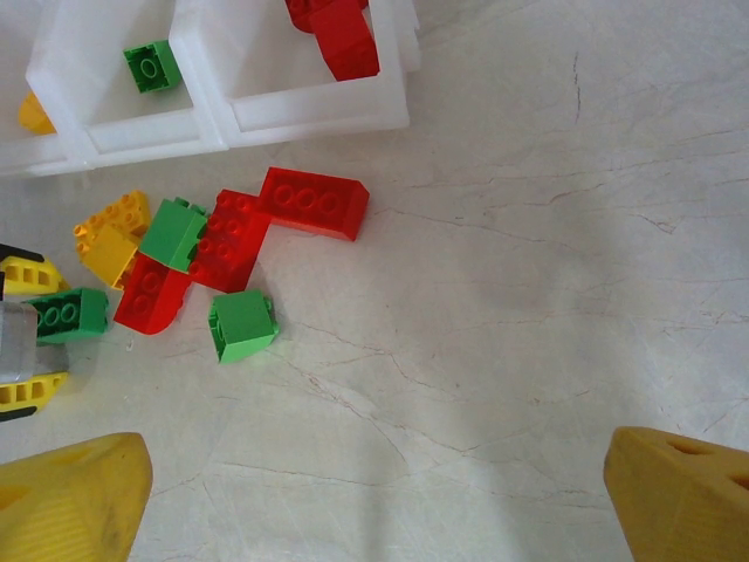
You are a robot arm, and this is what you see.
If one sentence says the green brick located at column 178, row 225 is not left of centre and another says the green brick located at column 178, row 225 is not right of centre, which sentence is wrong, the second or the first? The first.
If a tracker's offset is estimated x minus true x (rightward positive), and it put the estimate on the red lego located at column 308, row 201 when the truth was the green brick located at column 178, row 225, is the offset positive or negative? Positive.
Taking image rows numbered from the top, is the row of the green brick located at column 178, row 225 minus the row of the green lego located at column 242, row 324 negative or positive? Negative.
